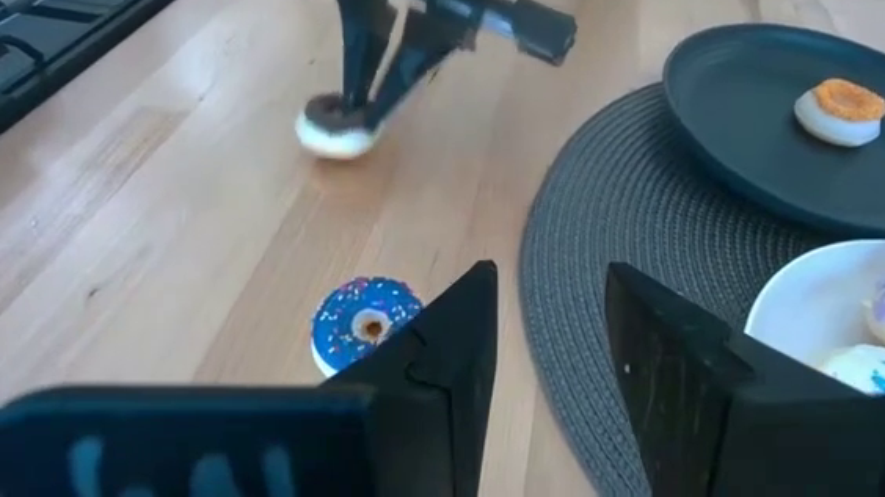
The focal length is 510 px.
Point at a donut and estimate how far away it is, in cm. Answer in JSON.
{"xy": [367, 309], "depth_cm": 21.3}
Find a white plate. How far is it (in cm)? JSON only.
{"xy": [807, 315], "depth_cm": 23.1}
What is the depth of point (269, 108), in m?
0.32
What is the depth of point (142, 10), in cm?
38.1
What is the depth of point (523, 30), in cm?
25.2
